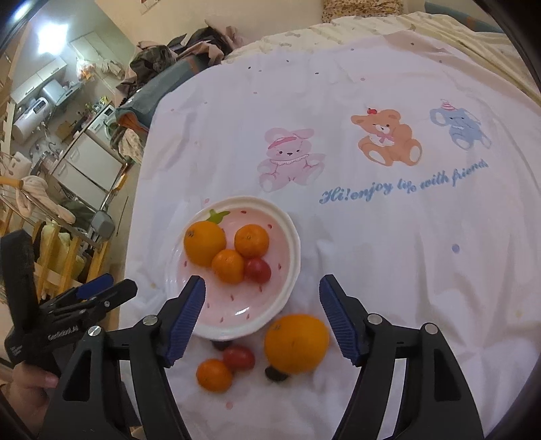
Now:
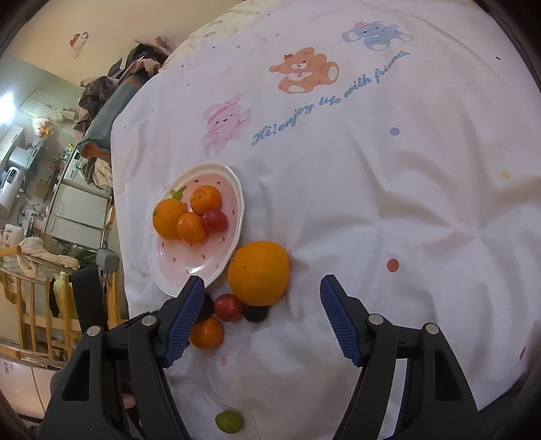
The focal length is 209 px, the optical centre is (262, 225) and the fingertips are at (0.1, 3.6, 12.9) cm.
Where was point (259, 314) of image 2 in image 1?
[279, 374]
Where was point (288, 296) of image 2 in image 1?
[314, 369]
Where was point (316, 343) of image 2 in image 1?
[330, 414]
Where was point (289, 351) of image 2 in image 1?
[301, 415]
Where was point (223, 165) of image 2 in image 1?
[284, 212]
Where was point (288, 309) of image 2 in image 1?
[311, 380]
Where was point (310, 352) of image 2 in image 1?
[323, 422]
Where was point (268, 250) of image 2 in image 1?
[308, 322]
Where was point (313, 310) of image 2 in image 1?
[336, 388]
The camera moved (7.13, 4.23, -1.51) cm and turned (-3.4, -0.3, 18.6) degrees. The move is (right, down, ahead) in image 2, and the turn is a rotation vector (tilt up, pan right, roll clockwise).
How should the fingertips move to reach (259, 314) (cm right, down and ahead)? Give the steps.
In image 1: (279, 374)
Lens distortion: too large to triangulate
Depth ≈ 19.2 cm
Right of the camera ≈ -0.2 cm
Down from the camera ≈ 8.7 cm
Offset = (right, down, depth) − fingertips = (-0.2, 8.7, 19.2) − (0.1, 3.6, 12.9) = (-0.3, 5.1, 6.3) cm
Is that point where the fingertips would close? no
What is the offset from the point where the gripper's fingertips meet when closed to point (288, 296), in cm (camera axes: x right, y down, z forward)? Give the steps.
In image 1: (314, 369)
Lens distortion: too large to triangulate
Depth ≈ 18.9 cm
Right of the camera ≈ 2.5 cm
Down from the camera ≈ 6.8 cm
Offset = (right, down, depth) − fingertips = (2.5, 6.8, 18.9) − (0.1, 3.6, 12.9) = (2.4, 3.2, 6.0) cm
Is that point where the fingertips would close? no
